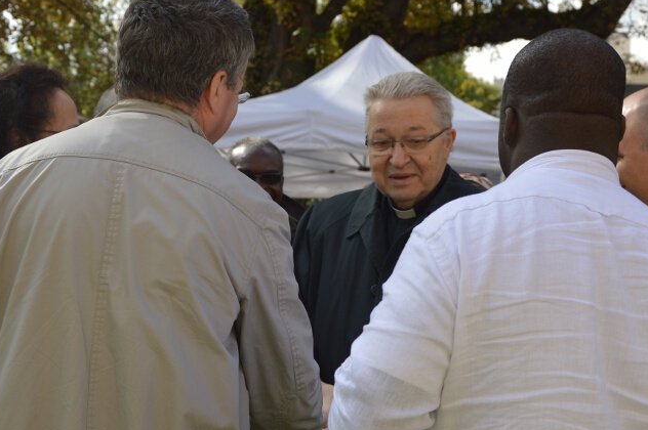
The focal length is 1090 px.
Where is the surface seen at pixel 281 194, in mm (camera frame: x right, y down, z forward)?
(-199, -99, 5181)

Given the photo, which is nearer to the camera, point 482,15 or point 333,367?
point 333,367

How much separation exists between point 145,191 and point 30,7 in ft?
55.5

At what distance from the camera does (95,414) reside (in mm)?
1968

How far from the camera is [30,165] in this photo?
2113 millimetres

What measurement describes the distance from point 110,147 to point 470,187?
2011 mm

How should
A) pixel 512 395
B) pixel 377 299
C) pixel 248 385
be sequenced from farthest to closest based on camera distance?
pixel 377 299, pixel 248 385, pixel 512 395

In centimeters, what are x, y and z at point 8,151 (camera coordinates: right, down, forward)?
(-90, -18, 319)

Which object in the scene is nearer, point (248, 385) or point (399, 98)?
point (248, 385)

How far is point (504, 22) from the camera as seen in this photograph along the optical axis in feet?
55.9

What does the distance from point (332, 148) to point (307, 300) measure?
426 centimetres

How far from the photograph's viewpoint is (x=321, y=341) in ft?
11.8

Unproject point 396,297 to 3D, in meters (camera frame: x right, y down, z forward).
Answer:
(0.12, 0.14, 1.84)

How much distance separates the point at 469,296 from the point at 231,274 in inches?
20.1

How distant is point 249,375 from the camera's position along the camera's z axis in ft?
7.12

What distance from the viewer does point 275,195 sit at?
197 inches

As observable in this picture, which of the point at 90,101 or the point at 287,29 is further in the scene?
the point at 90,101

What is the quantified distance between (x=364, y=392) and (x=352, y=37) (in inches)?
617

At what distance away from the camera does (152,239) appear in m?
2.02

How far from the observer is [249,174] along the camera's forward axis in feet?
16.1

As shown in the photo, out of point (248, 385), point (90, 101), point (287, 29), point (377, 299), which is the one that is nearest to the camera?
point (248, 385)

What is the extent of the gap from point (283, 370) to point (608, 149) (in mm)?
769

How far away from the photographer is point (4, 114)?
126 inches
